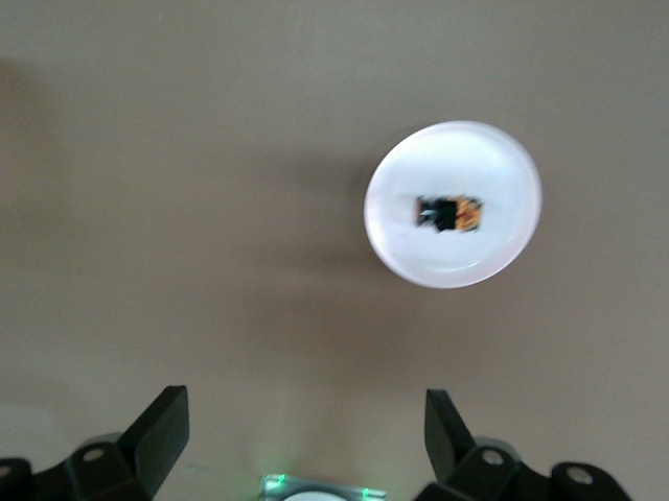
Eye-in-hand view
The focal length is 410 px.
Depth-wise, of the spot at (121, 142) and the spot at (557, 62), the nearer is the spot at (557, 62).
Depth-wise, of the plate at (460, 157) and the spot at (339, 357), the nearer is the plate at (460, 157).
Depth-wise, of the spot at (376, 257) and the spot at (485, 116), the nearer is the spot at (485, 116).
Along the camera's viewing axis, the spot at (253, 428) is 59.7 centimeters out.
